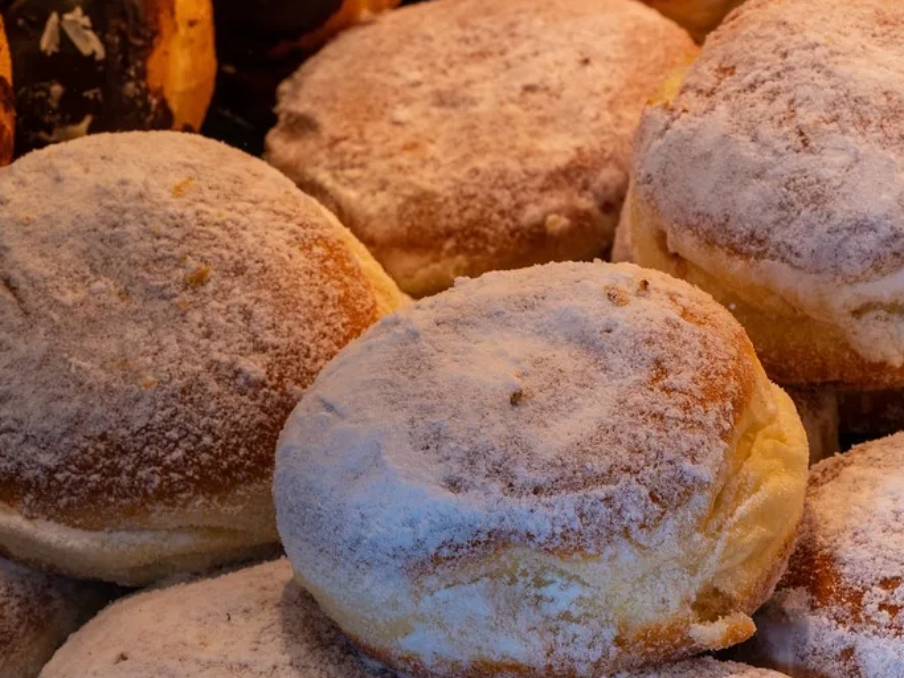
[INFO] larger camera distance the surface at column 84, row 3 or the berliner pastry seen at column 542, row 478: surface at column 84, row 3
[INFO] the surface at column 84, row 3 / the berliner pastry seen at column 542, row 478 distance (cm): 18.3
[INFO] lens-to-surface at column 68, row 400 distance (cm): 32.5
